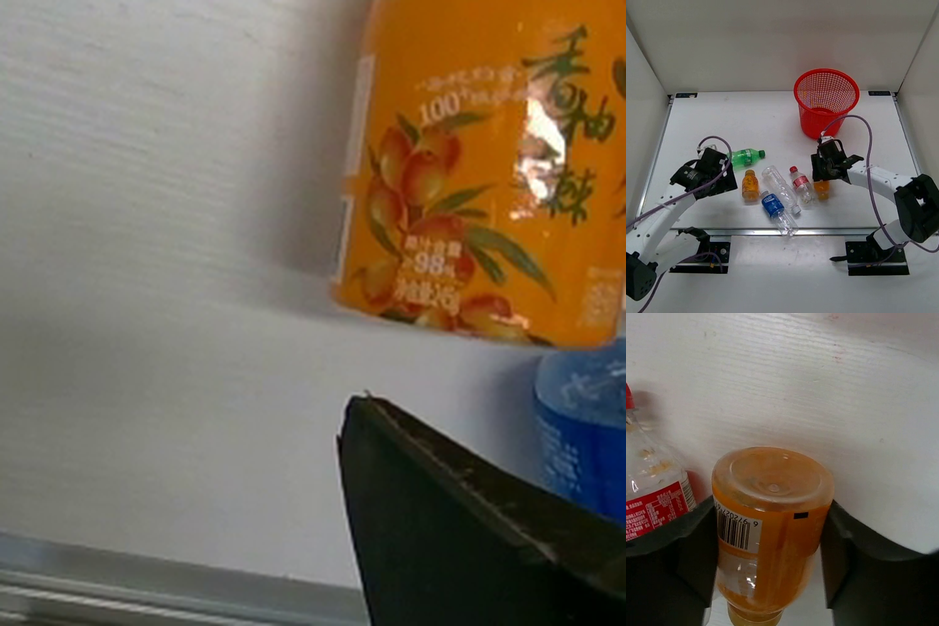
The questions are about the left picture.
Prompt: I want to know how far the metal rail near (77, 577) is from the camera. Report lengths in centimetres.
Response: ~28.6 cm

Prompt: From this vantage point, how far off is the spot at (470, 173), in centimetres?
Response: ~19.8 cm

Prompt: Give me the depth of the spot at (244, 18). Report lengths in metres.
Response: ~0.235 m

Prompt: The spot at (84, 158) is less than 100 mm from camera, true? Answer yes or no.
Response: no

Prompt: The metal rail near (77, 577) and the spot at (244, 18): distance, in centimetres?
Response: ~16.9 cm

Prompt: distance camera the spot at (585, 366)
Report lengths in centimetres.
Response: ~27.5 cm

